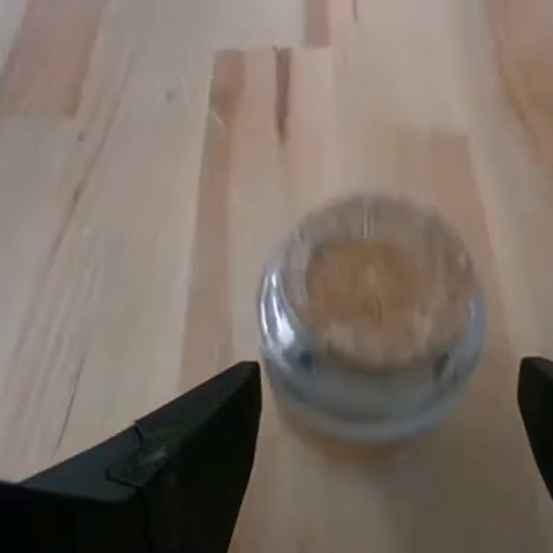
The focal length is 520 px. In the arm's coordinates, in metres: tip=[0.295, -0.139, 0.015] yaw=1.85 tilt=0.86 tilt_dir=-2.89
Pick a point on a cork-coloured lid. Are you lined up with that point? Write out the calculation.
Cork-coloured lid: at (371, 313)
Where the gripper would land if it went straight down: (384, 384)
Error right in the image ≈ -0.005 m
Error up in the image ≈ -0.001 m
Image right, in the arm's axes = (cos(yaw), sin(yaw)) = (cos(1.85), sin(1.85)) = (-0.276, 0.961)
Image up, in the arm's axes = (-sin(yaw), cos(yaw)) = (-0.961, -0.276)
Move = error right × image right + error up × image up = -0.005 × (-0.276, 0.961) + (-0.001) × (-0.961, -0.276) = (0.002, -0.005) m
Target = tip + move = (0.295, -0.139) + (0.002, -0.005) = (0.297, -0.144) m
Distance to move = √(0.002² + (-0.005)²) = 0.005 m
Lined up (within 0.02 m)? 0.005 < 0.02, so yes
